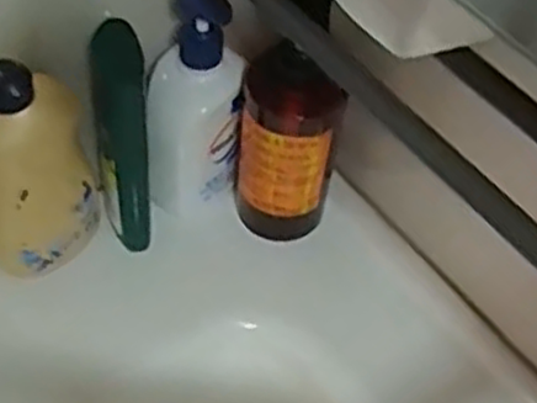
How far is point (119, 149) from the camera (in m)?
0.602
